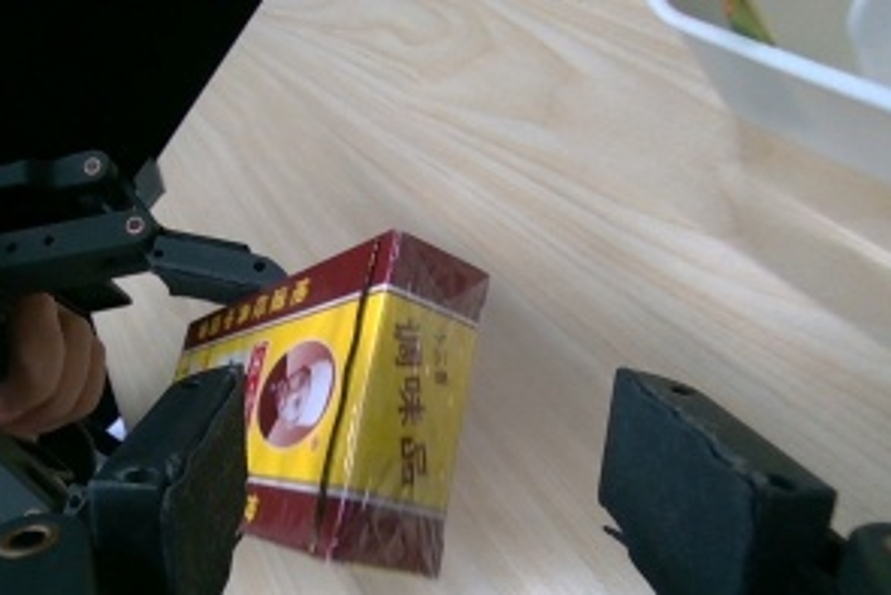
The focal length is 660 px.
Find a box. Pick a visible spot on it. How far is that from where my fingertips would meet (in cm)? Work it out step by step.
Where the fingertips would meet: pixel (414, 401), depth ~ 11.2 cm
Box: pixel (351, 339), depth ~ 12.0 cm
Forward = object depth - fingertip depth = 12.0 - 11.2 = 0.8 cm
Right of the fingertips ~ -1.1 cm
Down from the fingertips ~ -1.1 cm
Straight-line distance = sqrt(forward**2 + right**2 + down**2) = sqrt(0.8**2 + (-1.1)**2 + (-1.1)**2) = 1.7 cm
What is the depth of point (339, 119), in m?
0.310
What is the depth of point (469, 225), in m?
0.234
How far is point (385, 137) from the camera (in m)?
0.283
